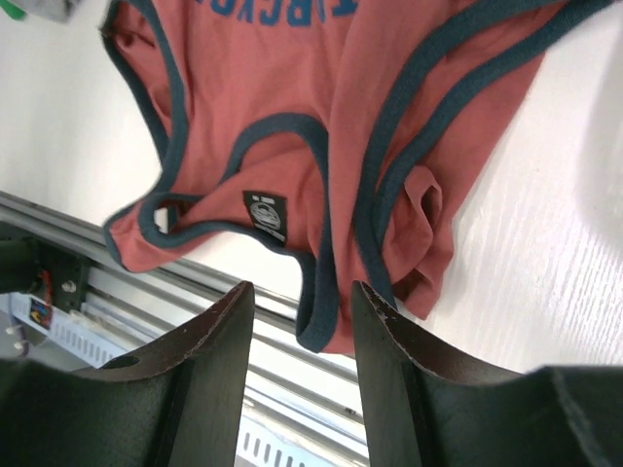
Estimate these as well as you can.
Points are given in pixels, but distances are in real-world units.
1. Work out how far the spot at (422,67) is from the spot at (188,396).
Around 241 millimeters.
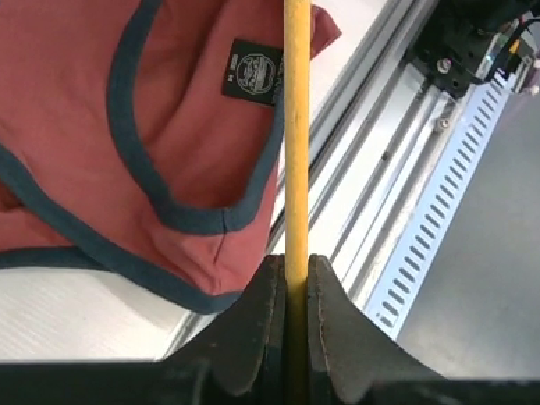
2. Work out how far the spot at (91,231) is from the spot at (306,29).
Around 268 millimeters.
